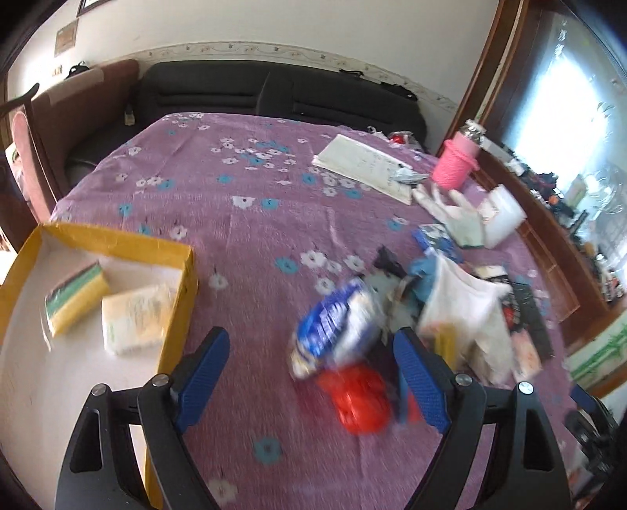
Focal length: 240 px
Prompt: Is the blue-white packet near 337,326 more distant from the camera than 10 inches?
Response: No.

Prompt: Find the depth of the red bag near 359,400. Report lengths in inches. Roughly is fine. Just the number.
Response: 5

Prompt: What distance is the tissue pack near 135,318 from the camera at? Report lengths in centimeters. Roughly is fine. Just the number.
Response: 15

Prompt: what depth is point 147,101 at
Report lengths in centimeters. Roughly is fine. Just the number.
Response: 92

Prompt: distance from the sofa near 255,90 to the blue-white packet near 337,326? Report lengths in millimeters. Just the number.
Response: 1388

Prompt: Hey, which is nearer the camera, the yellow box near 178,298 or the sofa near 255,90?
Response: yellow box

